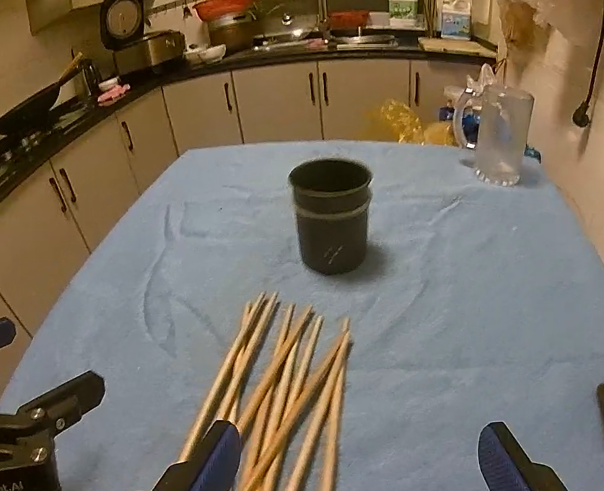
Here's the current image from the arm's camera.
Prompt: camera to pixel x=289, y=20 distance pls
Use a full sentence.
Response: As far as I can tell, pixel x=289, y=20 is 180.5 cm from the camera.

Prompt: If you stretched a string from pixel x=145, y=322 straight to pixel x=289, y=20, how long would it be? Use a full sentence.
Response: The actual distance between pixel x=145, y=322 and pixel x=289, y=20 is close to 189.1 cm.

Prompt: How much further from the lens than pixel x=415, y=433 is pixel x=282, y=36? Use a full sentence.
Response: The range offset of pixel x=282, y=36 beyond pixel x=415, y=433 is 154.6 cm.

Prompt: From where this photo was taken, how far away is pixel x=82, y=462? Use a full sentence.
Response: Pixel x=82, y=462 is at a depth of 30.9 cm.

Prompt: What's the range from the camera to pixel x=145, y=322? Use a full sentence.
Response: In this image, the depth of pixel x=145, y=322 is roughly 45.4 cm.

